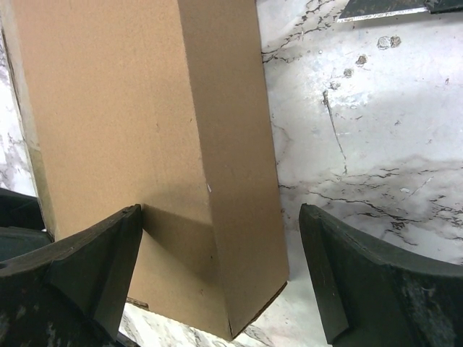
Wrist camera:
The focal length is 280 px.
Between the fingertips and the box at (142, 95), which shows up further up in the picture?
the box at (142, 95)
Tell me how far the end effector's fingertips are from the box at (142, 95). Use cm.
about 7.0 cm
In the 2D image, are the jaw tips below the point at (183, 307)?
no
